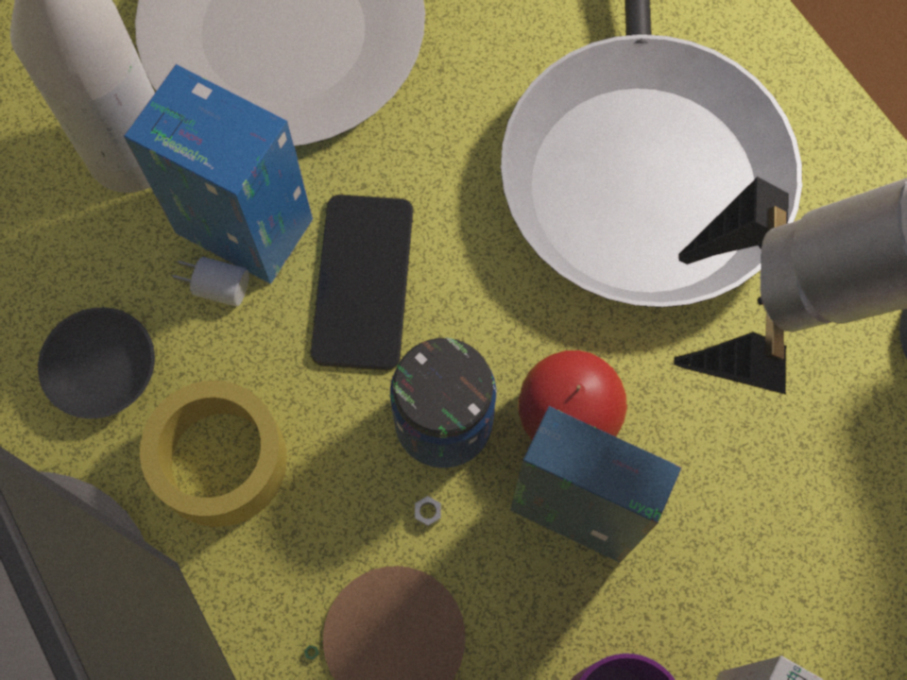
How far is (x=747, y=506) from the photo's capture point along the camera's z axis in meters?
0.927

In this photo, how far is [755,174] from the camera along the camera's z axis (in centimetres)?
100.9

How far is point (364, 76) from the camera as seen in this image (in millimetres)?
1033

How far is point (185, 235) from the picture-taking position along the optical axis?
98.6cm

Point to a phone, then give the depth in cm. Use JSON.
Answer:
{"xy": [362, 282], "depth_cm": 97.5}

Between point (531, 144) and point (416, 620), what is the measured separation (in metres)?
0.398

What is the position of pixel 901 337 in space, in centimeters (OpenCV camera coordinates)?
(35.6, -0.2, 96.3)

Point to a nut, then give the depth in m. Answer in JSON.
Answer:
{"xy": [431, 502], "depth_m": 0.917}

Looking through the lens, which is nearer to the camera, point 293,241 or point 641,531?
point 641,531

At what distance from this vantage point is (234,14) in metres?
1.058

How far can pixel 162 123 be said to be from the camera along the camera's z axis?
0.840 meters

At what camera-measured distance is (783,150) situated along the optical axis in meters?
0.983

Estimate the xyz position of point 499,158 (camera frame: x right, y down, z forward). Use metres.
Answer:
(0.039, -0.153, 1.020)

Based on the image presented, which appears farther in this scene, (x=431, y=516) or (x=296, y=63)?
(x=296, y=63)

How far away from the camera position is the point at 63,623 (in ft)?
1.414

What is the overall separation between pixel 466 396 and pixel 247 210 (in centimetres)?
20.3

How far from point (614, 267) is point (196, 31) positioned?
41.7 cm

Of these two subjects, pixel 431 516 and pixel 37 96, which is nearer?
pixel 431 516

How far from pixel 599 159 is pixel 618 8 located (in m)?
0.151
